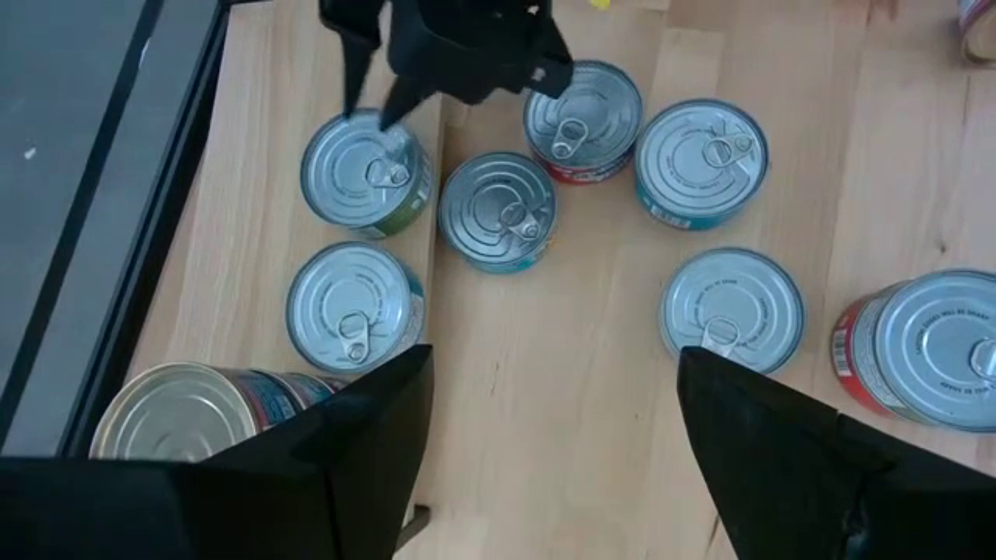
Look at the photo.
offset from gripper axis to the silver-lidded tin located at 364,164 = left by 4.0 in; up by 0.6 in
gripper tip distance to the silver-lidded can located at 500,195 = 10.5 in
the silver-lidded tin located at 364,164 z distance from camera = 13.2 in
